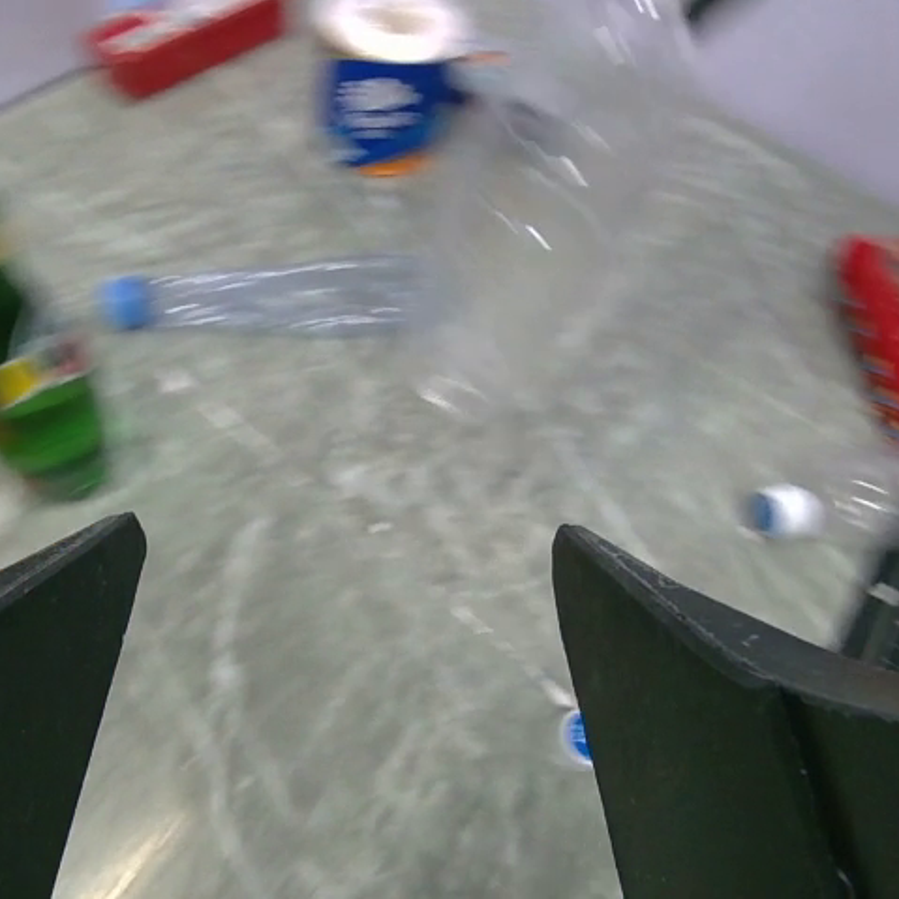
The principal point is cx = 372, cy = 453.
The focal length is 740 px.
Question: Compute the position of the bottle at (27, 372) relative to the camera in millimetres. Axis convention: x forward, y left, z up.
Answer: (325, 154, 36)

